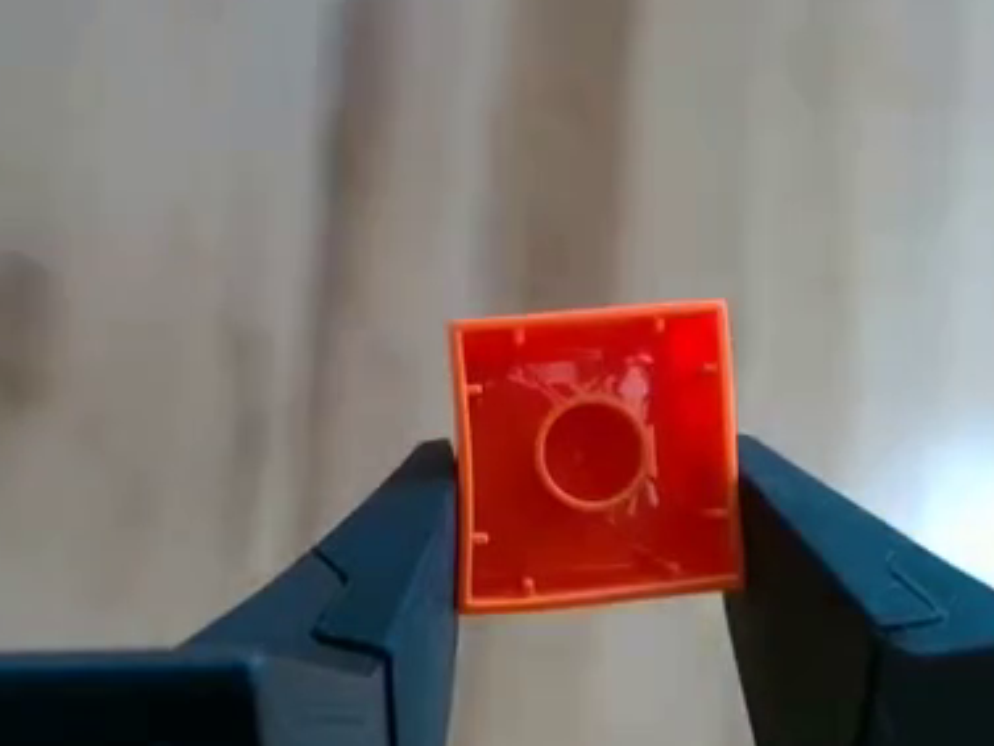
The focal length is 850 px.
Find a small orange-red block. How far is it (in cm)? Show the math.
Location: (594, 386)
Opposite edges: (586, 313), (602, 602)
Span in pixels = sqrt((602 - 586)^2 + (602 - 313)^2) = 289 px
Physical span: about 3.1 cm
Depth = focal length * physical span / span in pixels = 850 * 3.1 / 289 = 9.1 cm
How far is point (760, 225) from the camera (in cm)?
25.4
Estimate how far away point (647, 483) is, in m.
0.093
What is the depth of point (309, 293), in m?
0.204
